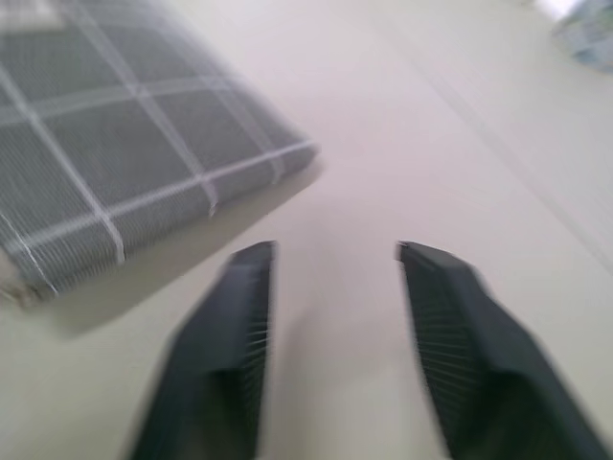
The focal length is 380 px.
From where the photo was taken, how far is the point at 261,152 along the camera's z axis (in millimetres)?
149

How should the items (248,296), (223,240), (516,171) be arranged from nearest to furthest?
(248,296) < (223,240) < (516,171)

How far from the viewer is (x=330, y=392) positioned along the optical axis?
0.107m

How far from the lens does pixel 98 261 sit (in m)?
0.104

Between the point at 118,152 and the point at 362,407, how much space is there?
11.0 centimetres

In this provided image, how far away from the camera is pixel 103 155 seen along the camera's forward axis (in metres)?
0.120

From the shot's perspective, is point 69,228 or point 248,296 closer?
point 248,296

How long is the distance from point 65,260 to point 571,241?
0.239 m

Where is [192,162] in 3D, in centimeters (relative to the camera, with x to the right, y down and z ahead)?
(-3.9, -2.3, 13.3)

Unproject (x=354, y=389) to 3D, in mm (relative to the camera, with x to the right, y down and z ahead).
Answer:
(15, 47, 110)

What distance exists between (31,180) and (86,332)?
0.150 ft

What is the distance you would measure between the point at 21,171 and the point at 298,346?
9.5 centimetres

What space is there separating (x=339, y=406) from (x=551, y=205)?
19.2 cm

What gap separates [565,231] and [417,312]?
0.178m

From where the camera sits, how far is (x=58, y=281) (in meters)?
0.099

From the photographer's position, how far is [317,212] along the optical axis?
15.6 cm

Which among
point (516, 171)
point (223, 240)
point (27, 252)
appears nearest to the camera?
point (27, 252)

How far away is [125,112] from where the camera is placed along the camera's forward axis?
134mm

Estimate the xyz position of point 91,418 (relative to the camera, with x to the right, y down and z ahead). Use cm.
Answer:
(-5.1, 4.6, 9.1)

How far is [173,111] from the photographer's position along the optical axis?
14.4 centimetres

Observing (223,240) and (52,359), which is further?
(223,240)

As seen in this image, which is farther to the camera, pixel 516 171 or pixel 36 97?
pixel 516 171

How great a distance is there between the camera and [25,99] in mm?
120
